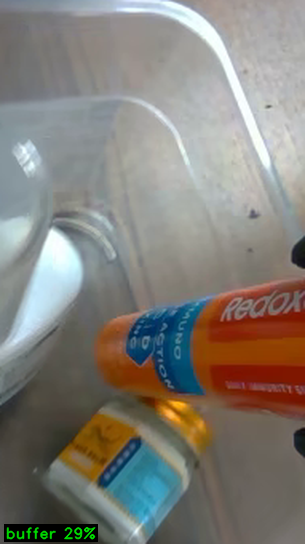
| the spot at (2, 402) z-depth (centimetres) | 19 |
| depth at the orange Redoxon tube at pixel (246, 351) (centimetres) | 10 |
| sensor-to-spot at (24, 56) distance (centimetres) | 26 |
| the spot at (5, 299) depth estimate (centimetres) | 10 |
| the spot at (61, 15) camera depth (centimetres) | 28 |
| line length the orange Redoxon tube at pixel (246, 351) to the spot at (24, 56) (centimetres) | 22 |
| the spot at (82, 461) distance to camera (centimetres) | 17 |
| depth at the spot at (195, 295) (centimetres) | 25 |
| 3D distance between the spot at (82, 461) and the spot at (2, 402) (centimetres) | 4 |
